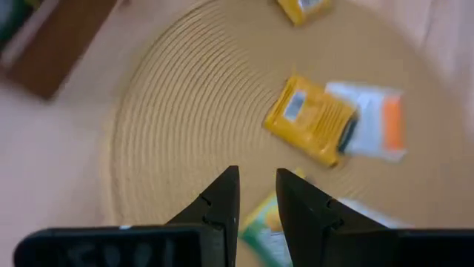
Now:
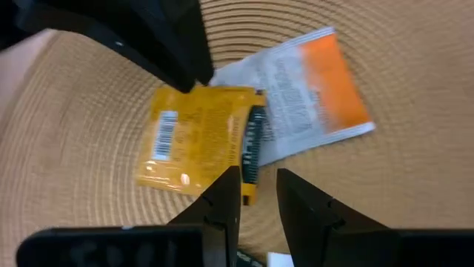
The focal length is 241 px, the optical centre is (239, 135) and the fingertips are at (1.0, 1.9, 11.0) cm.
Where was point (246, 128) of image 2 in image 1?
[346, 126]
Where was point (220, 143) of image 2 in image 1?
[329, 127]
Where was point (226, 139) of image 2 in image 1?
[333, 126]
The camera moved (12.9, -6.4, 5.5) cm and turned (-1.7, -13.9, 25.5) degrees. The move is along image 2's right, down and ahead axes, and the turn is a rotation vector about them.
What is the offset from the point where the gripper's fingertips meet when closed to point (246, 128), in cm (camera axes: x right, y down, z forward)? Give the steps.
Same point in image 1: (346, 126)
Lens distortion: small
With the camera's turn undone = (346, 126) rotated by (1.7, 13.9, -25.5) degrees = (405, 51)
Disparity in x = 405 - 246 = 159 px
Pixels from centre = 405 - 239 = 166 px
Depth = (focal length · move right - pixels from centre · move ahead) / disparity = (241 · 12.9 - 166 · 5.5) / 159 = (3108.9 - 913) / 159 = 2195.9 / 159 = 13.8 cm
Right of the camera = (x - centre x) · depth / focal length = (246 - 239) · 13.8 / 241 = 0.4 cm
Down from the camera = (y - centre y) · depth / focal length = (128 - 135) · 13.8 / 241 = -0.4 cm
Offset = (right, down, depth) - fingertips = (0.4, -0.4, 13.8) - (1.0, 1.9, 11.0) = (-0.6, -2.3, 2.8) cm
Between the fingers? no
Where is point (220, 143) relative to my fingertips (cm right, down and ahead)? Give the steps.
Same point in image 1: (329, 127)
Lens distortion: small
With the camera's turn undone = (329, 127) rotated by (1.7, 13.9, -25.5) degrees = (386, 62)
Disparity in x = 386 - 220 = 166 px
Pixels from centre = 386 - 239 = 147 px
Depth = (focal length · move right - pixels from centre · move ahead) / disparity = (241 · 12.9 - 147 · 5.5) / 166 = (3108.9 - 808.5) / 166 = 2300.4 / 166 = 13.9 cm
Right of the camera = (x - centre x) · depth / focal length = (220 - 239) · 13.9 / 241 = -1.1 cm
Down from the camera = (y - centre y) · depth / focal length = (143 - 135) · 13.9 / 241 = 0.5 cm
Offset = (right, down, depth) - fingertips = (-1.1, 0.5, 13.9) - (1.0, 1.9, 11.0) = (-2.1, -1.4, 2.9) cm
Between the fingers? no
